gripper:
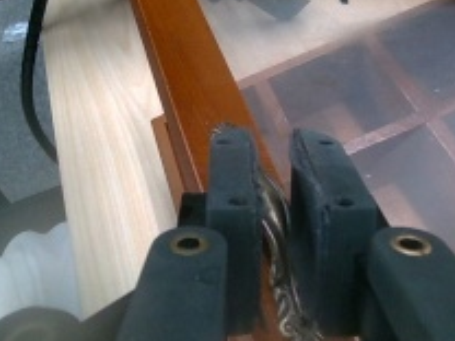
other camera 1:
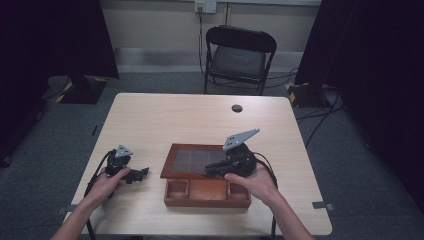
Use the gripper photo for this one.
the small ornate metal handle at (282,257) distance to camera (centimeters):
10.7
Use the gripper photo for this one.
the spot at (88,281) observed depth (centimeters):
28.9
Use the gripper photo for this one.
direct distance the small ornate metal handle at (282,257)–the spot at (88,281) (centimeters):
21.1
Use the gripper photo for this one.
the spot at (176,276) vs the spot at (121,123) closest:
spot at (176,276)
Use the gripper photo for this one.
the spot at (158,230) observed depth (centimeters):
29.3
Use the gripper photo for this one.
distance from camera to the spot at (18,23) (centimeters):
163.0
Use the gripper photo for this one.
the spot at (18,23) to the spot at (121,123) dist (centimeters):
152.1
